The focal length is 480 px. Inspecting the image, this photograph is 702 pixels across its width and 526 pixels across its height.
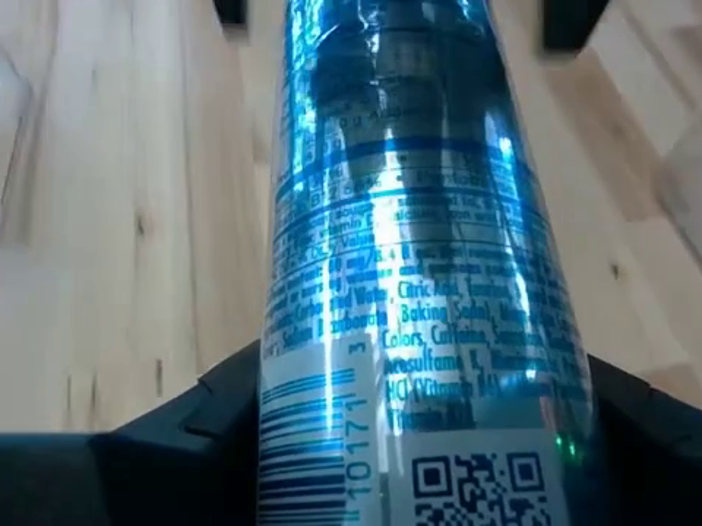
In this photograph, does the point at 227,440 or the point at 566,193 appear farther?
the point at 566,193

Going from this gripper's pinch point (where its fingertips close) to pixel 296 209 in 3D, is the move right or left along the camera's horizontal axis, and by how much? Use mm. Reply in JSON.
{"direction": "left", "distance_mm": 23}

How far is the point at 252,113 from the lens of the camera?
0.272m

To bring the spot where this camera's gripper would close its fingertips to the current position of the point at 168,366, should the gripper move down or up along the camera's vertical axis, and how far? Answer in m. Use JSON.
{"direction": "down", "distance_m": 0.024}

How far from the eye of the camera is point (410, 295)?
63mm

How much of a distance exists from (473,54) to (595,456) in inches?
2.72

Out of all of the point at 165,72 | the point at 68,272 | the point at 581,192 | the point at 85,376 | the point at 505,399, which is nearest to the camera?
the point at 505,399

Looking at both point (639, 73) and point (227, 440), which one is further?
point (639, 73)

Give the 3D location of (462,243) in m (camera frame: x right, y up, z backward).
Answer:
(0.016, 0.003, -0.067)

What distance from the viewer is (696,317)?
8.36 inches

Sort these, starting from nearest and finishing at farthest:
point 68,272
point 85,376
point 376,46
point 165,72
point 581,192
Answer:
point 376,46, point 85,376, point 68,272, point 581,192, point 165,72

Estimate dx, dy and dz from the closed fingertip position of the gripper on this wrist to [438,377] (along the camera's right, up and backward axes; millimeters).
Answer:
(-3, 6, 50)

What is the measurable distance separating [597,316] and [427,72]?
0.575 feet

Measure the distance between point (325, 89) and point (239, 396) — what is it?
0.054m

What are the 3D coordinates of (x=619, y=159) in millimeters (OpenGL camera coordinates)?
(149, 57, -256)

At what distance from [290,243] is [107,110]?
24.9 cm

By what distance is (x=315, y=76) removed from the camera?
0.088m

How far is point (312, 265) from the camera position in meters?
0.071

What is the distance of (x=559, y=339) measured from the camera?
66 mm

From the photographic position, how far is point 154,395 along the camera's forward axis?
0.649ft

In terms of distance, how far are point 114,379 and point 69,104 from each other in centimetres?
16.9

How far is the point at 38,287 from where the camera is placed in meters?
0.221

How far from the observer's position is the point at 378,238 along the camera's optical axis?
68 mm

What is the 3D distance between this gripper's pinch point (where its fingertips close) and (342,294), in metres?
0.048

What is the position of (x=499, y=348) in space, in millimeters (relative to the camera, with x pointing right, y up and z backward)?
(19, -11, -61)

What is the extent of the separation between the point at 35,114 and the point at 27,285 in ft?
0.360

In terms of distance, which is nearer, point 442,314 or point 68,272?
point 442,314
